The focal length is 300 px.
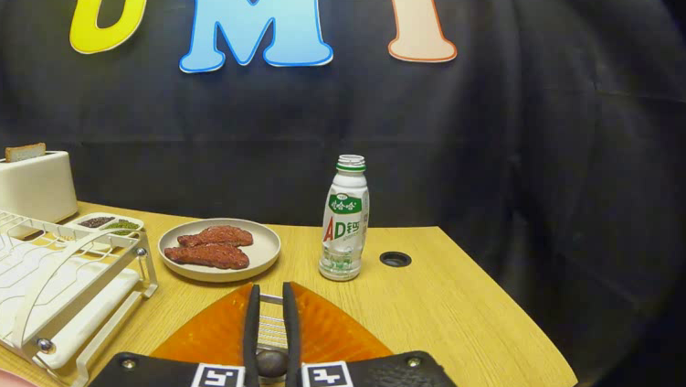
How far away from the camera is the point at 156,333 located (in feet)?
0.798

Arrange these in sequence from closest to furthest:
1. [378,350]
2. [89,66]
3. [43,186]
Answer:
1. [378,350]
2. [43,186]
3. [89,66]

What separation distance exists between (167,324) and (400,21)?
29.39 inches

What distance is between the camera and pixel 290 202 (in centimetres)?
63.3

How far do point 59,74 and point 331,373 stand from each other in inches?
36.61

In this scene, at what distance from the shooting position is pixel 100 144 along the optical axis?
53.9 centimetres

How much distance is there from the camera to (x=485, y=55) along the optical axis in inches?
23.37

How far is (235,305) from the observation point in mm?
114

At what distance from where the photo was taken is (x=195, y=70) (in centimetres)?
53.7

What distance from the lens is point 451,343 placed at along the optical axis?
0.278 metres

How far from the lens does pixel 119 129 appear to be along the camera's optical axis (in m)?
0.540

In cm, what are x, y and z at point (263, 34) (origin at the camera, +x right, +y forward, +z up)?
(-15.2, 53.3, 38.6)

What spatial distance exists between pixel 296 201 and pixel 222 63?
38.0cm

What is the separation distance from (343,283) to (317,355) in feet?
1.131

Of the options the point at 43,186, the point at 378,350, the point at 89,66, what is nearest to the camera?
the point at 378,350

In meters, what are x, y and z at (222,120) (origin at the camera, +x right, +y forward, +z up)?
(-0.249, 0.573, 0.176)

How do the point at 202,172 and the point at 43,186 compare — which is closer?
the point at 43,186

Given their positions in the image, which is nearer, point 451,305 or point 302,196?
point 451,305

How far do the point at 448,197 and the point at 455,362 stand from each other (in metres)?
0.482

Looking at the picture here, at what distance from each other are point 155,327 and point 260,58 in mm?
584

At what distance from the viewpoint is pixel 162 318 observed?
27.1 cm

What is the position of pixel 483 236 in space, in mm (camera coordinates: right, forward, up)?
(375, 720, -133)

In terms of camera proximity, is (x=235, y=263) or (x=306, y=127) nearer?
(x=235, y=263)
